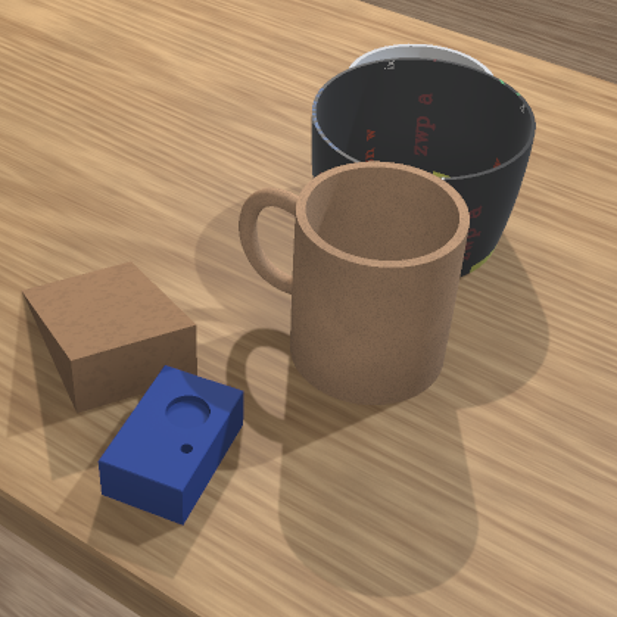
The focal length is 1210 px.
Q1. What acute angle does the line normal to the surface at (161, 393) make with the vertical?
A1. around 0 degrees

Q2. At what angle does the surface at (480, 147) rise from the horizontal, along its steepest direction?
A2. around 82 degrees

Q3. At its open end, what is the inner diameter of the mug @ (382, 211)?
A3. around 8 centimeters

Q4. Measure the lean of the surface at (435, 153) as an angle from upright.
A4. around 10 degrees

